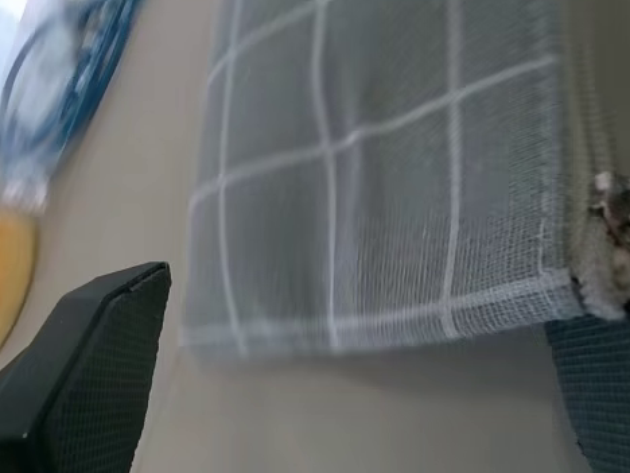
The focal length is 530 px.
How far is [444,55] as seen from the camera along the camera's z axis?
104 millimetres

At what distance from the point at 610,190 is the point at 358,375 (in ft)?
0.226

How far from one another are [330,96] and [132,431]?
0.089 m

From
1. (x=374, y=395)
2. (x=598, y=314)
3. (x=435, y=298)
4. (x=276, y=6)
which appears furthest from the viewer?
(x=276, y=6)

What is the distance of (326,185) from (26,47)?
0.323 metres

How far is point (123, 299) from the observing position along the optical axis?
0.250 ft

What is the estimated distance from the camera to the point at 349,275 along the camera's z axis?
11.6 centimetres

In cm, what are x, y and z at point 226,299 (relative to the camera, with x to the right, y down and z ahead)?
(-2.5, 1.8, 15.0)

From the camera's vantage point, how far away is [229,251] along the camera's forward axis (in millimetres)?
150

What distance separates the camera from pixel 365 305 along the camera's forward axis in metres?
0.112

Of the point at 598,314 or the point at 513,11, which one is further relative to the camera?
the point at 513,11

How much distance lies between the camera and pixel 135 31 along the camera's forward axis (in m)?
0.316

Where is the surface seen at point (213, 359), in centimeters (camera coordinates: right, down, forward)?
(-3.1, 3.7, 15.9)

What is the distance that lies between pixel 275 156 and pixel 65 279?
0.571 feet

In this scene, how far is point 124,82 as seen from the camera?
0.298 metres

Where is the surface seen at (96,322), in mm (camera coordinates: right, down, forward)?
(-29, 12, 70)

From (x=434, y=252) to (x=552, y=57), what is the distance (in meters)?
0.038

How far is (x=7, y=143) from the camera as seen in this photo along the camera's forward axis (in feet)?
1.115

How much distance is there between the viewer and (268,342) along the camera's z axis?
0.137m

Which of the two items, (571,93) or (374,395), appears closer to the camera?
(571,93)

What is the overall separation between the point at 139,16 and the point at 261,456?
279mm

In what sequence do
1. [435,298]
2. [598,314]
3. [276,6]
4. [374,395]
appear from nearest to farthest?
1. [598,314]
2. [435,298]
3. [374,395]
4. [276,6]

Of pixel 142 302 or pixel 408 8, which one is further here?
pixel 408 8
